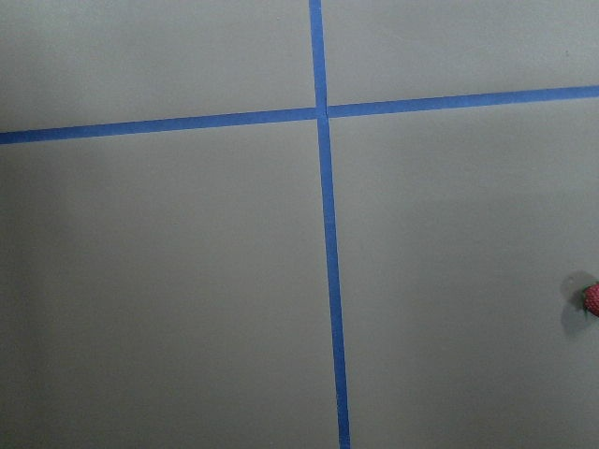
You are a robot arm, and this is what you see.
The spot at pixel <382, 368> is 0.0 cm above the table.
